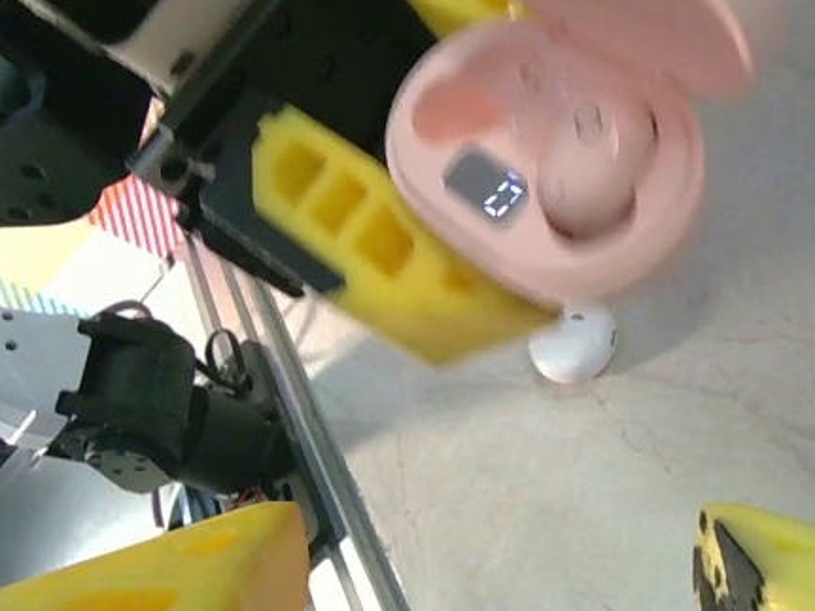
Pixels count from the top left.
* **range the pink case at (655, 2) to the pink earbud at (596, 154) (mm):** 22
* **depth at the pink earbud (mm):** 108
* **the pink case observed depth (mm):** 96
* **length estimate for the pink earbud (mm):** 22
